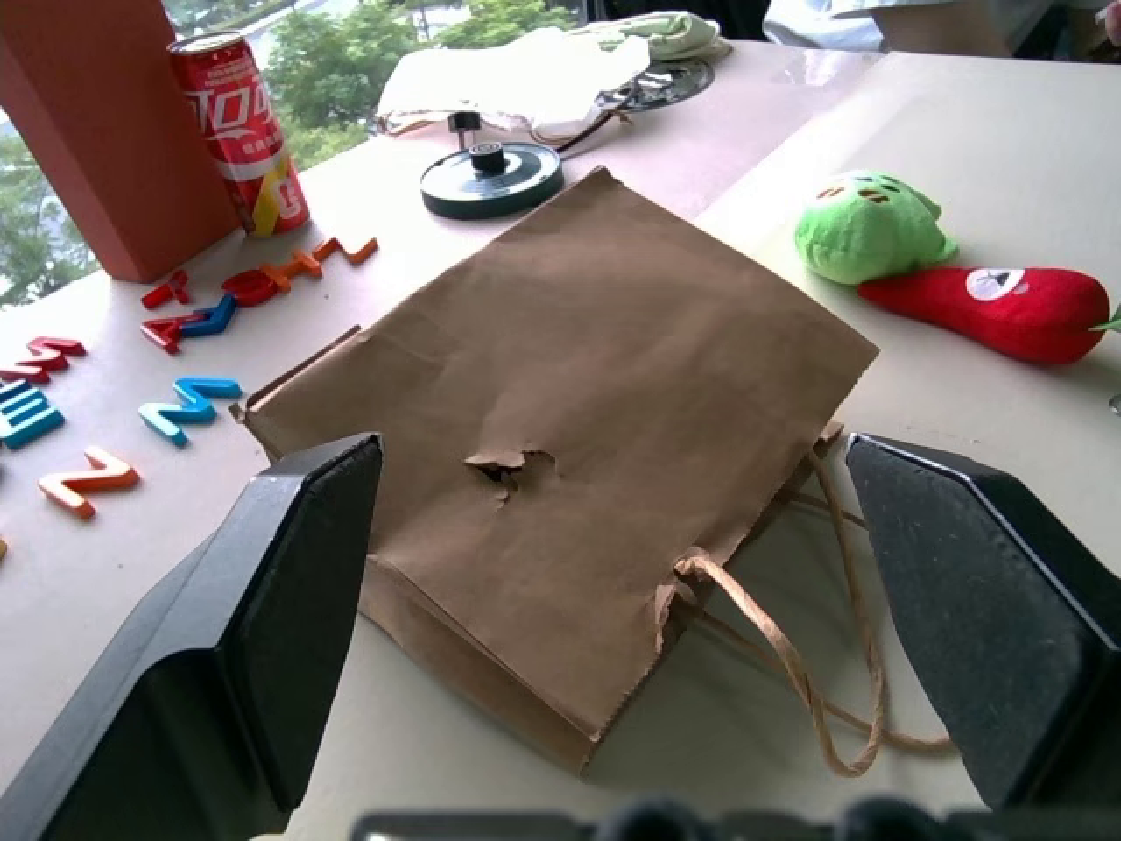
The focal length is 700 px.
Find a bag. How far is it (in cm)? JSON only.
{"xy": [578, 438], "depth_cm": 23.2}
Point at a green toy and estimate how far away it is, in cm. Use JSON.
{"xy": [867, 226], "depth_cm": 35.7}
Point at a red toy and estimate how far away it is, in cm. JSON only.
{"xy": [997, 307], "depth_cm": 32.6}
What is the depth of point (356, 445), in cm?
9.7
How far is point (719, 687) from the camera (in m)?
0.237
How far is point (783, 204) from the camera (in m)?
0.463
